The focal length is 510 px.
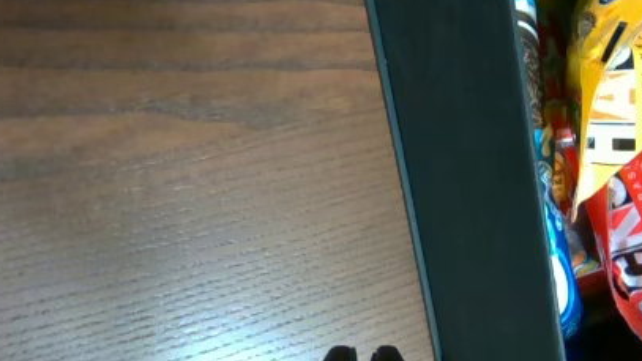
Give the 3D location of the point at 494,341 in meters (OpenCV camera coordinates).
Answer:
(0.067, 0.062, 0.190)

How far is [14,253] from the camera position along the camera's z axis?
177mm

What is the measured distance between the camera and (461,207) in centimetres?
18.9

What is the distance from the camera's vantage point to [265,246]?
206 millimetres

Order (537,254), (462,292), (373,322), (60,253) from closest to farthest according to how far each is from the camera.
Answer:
1. (537,254)
2. (60,253)
3. (462,292)
4. (373,322)

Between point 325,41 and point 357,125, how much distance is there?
3.6 centimetres

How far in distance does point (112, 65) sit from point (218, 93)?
0.120 feet

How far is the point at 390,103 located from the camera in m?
0.22

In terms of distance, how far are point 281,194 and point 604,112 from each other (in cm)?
12.6

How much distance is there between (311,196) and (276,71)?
51 mm

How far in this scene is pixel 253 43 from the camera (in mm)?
198

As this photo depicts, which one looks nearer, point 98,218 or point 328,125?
point 98,218

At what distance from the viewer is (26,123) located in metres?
0.17

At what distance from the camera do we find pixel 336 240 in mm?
216

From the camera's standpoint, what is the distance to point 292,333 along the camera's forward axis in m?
0.21

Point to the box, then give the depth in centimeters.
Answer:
(475, 144), 17.3 centimeters

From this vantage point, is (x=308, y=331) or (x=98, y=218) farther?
(x=308, y=331)

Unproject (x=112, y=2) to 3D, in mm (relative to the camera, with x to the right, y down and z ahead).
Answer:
(-71, -61, 181)
